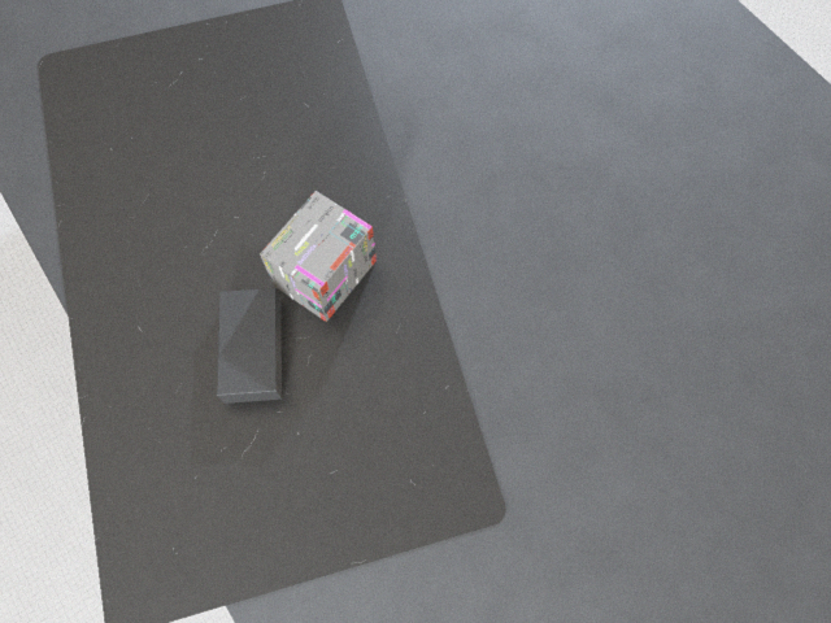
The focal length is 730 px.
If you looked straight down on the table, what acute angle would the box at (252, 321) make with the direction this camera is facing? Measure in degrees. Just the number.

4

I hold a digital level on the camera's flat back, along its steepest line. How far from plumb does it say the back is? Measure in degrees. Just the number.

68

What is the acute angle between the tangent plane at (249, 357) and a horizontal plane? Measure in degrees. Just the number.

0

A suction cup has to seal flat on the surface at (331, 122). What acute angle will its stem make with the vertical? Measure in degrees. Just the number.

0

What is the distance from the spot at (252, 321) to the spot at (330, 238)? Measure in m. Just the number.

0.118

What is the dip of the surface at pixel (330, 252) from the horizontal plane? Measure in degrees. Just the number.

0

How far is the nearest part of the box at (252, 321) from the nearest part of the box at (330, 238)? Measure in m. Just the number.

0.008

